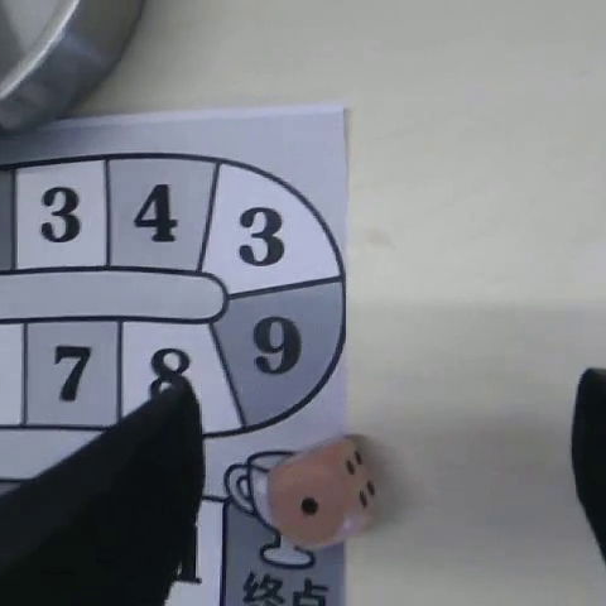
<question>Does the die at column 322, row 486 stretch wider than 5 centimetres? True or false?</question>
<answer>False.</answer>
